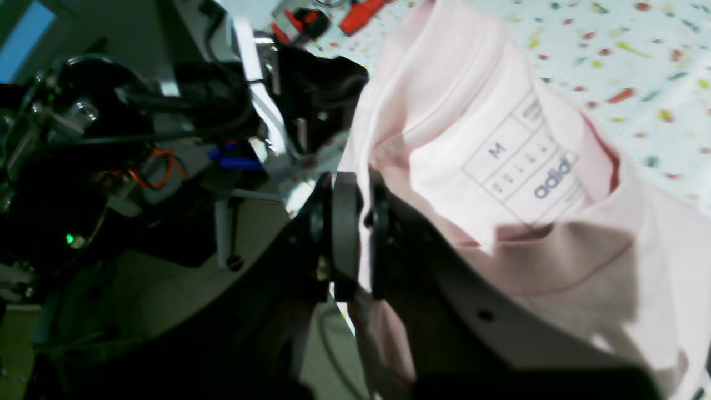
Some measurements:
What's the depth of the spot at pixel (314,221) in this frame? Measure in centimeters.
8.8
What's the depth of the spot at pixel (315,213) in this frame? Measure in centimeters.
9.1
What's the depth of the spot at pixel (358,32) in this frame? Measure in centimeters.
49.8
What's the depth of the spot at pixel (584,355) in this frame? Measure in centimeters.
4.7
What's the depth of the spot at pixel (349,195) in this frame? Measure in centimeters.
9.4
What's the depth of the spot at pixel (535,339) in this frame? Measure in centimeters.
5.0
